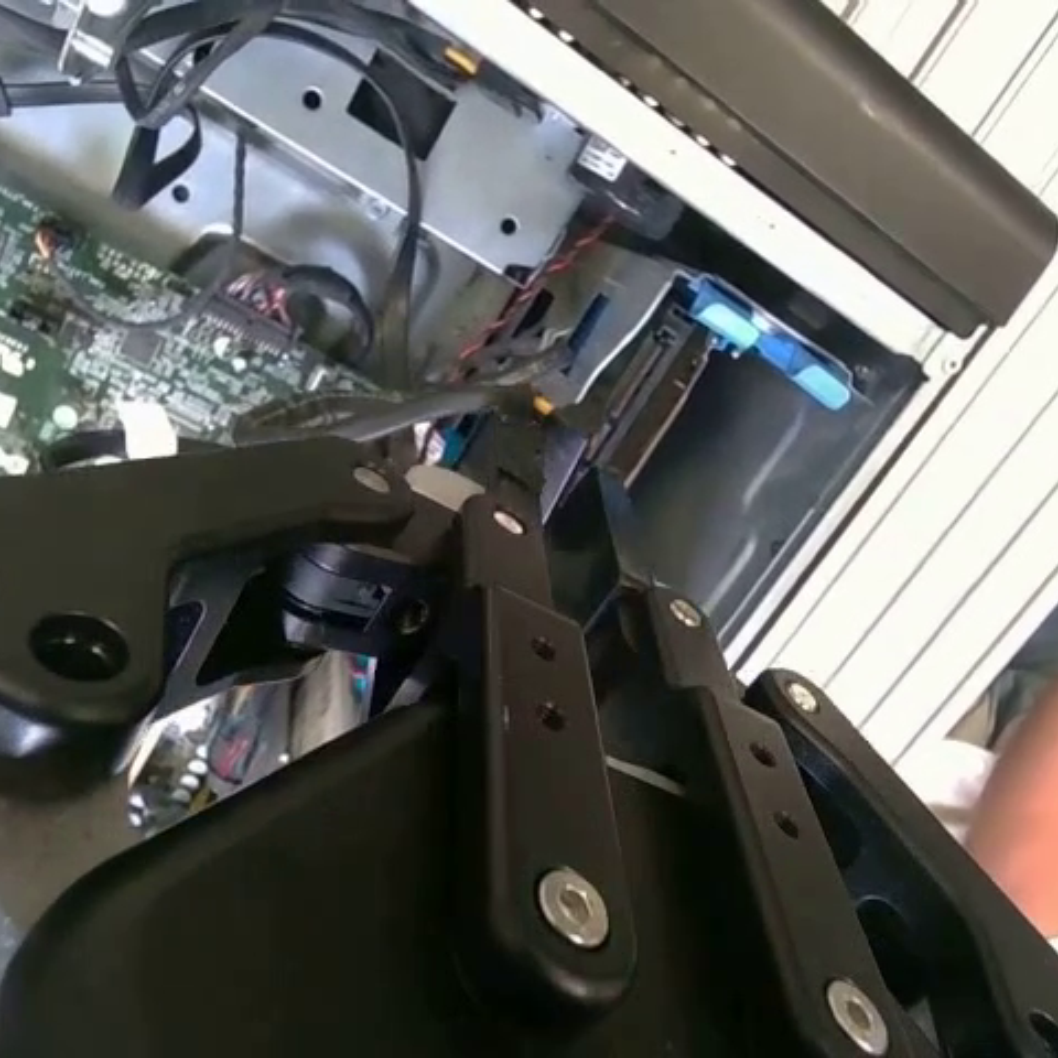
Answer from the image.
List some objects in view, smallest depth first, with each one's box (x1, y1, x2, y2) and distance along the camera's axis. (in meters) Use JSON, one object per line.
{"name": "blue plastic latch", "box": [690, 280, 763, 355], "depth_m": 0.207}
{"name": "black cable", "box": [112, 33, 212, 209], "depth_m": 0.232}
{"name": "black cable", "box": [2, 79, 121, 110], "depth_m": 0.277}
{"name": "black cable", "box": [273, 264, 377, 357], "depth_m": 0.313}

